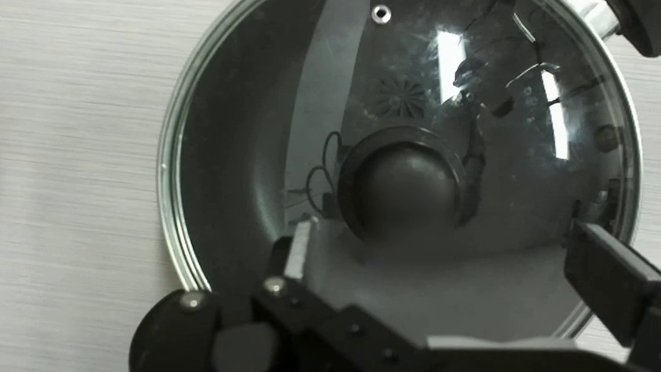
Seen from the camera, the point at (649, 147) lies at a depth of 32 cm.
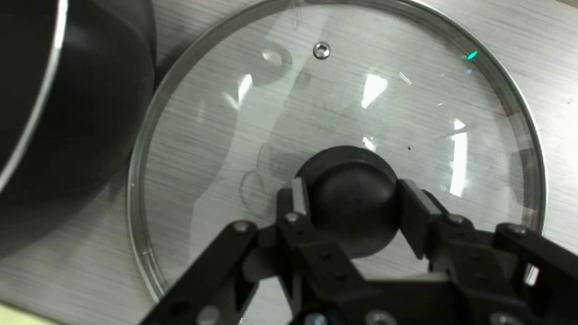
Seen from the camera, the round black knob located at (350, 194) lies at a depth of 16 cm.
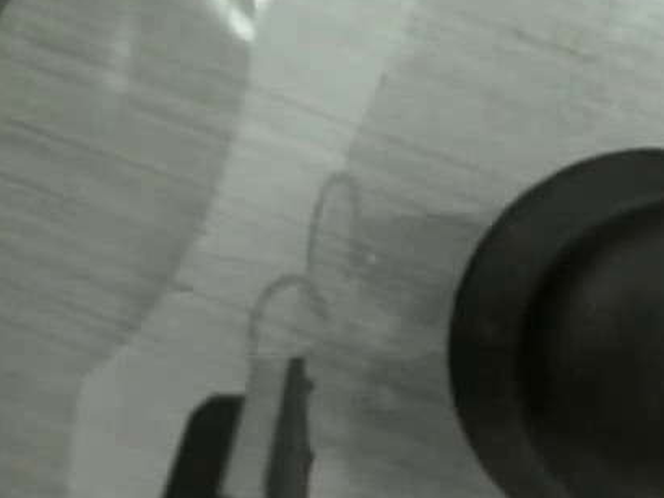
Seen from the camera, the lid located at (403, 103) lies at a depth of 21 cm.
